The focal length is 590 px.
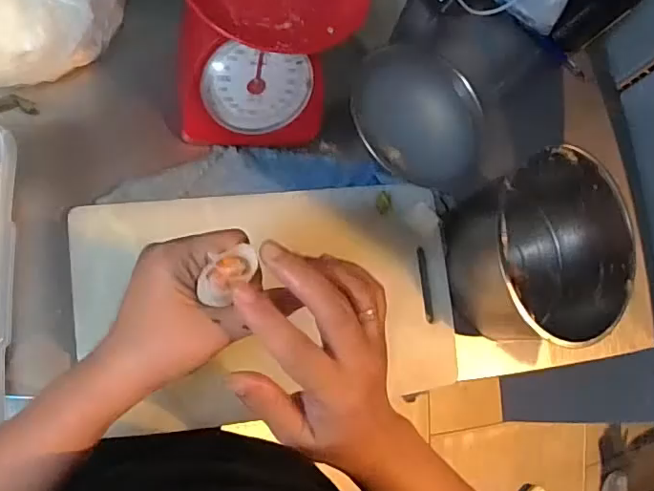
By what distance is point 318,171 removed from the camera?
0.595 meters

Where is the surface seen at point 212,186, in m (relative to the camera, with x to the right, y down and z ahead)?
(-0.109, -0.057, 0.554)

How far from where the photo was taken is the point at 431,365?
59.1cm

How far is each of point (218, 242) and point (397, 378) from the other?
12.82 inches

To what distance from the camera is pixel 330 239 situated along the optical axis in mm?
567

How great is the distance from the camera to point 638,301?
2.400 ft

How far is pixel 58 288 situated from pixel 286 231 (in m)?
0.222

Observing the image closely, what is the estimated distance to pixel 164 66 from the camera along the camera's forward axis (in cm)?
57.8

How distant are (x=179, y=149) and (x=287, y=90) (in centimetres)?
12.1

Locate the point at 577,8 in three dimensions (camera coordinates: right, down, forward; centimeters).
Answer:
(37.3, -31.3, 72.5)

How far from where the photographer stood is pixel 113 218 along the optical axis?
0.498 m

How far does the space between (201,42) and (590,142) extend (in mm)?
557

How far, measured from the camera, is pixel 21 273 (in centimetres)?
50.4

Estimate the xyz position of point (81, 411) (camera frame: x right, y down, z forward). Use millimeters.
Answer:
(-132, 95, 296)

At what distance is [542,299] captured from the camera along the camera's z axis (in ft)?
2.172

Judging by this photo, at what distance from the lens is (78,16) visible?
45.9 cm
